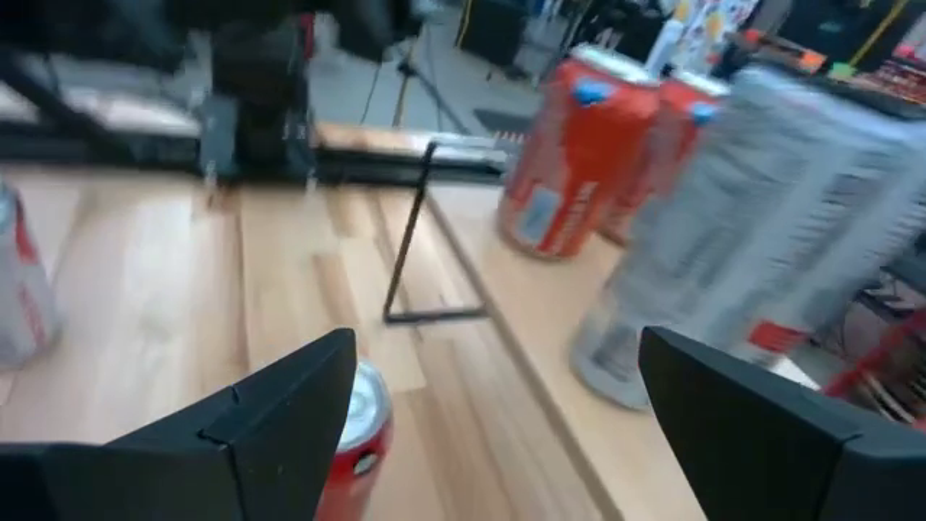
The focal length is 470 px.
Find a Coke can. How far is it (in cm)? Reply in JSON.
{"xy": [692, 93], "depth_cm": 31.3}
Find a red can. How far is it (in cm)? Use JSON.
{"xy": [596, 116], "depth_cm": 25.9}
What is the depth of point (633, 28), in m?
4.281
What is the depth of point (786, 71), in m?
0.162
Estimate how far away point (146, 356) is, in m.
0.338
